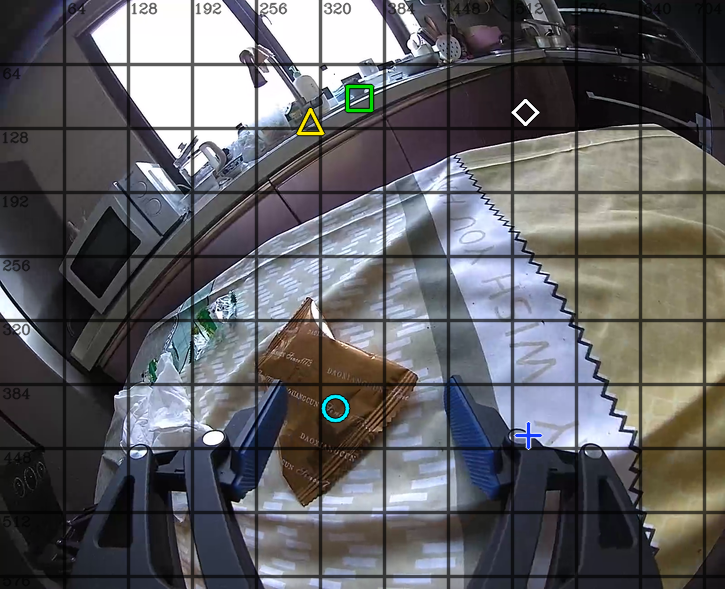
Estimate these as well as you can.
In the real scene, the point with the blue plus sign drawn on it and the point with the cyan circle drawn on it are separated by 93 millimetres, point to point.
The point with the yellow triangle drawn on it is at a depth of 911 millimetres.
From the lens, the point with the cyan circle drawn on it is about 135 millimetres away.
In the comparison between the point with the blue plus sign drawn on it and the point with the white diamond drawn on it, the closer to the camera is the point with the blue plus sign drawn on it.
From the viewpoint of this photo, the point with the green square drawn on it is 900 millimetres away.
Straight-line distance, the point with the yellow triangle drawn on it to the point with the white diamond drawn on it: 889 millimetres.
